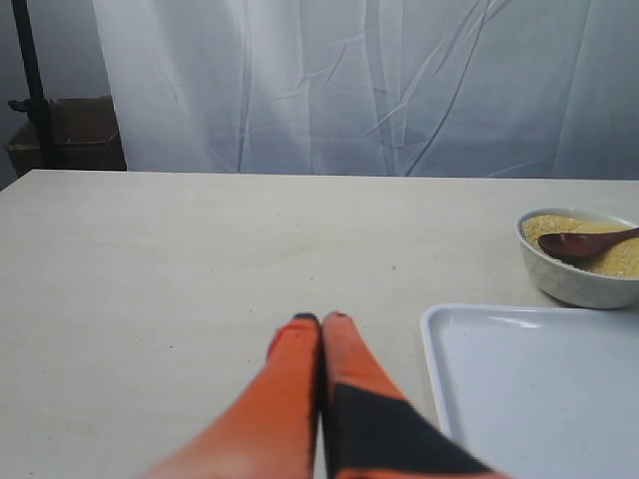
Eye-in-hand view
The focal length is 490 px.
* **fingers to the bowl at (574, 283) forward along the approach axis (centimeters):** 28
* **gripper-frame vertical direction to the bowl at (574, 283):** down
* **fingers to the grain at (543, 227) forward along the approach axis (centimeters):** 37
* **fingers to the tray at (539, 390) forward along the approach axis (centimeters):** 20
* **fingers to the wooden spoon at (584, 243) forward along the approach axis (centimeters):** 34
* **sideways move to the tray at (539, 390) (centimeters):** right: 16
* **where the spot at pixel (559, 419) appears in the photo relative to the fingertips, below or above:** below
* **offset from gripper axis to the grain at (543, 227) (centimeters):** right: 23, then down: 11
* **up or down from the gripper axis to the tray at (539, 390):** down
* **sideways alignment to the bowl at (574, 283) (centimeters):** right: 22
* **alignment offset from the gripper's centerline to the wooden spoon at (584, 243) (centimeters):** right: 26, then down: 12
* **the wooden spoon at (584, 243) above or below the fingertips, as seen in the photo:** above
